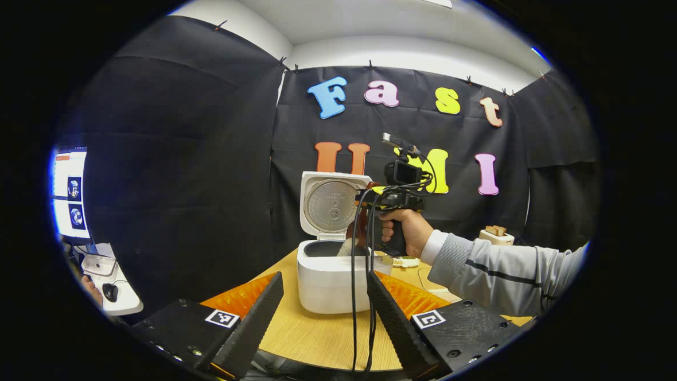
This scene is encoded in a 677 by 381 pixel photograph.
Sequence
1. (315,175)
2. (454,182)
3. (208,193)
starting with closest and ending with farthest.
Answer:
(315,175) → (208,193) → (454,182)

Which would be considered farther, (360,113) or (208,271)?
(360,113)

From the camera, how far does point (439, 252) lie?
9.45 inches

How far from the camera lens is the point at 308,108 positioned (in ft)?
3.438

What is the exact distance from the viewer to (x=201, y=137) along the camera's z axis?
60.3cm

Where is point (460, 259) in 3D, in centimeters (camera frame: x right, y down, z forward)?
(18.9, 11.8, 21.8)

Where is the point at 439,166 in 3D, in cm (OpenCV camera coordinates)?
(58.0, -16.2, 93.5)

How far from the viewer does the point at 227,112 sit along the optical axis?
2.323 ft

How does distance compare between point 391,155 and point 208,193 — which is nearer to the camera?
point 208,193

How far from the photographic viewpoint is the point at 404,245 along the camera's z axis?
0.957 feet

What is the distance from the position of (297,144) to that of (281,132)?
0.147 metres

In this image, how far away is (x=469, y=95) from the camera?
2.813 ft

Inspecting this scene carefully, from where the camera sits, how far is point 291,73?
1.064 m

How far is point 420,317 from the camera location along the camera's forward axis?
6.3 centimetres

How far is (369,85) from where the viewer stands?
1002 millimetres

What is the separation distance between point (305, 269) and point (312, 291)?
64 millimetres

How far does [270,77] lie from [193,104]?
1.967 feet

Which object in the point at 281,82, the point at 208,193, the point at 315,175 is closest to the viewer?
the point at 315,175

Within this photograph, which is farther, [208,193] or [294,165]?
[294,165]

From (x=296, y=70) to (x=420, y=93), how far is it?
89.6 centimetres

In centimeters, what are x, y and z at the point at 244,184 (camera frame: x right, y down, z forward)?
(-48.5, -3.8, 85.6)

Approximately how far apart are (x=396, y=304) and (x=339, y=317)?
0.378 m

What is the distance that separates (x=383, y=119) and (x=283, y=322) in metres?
1.149
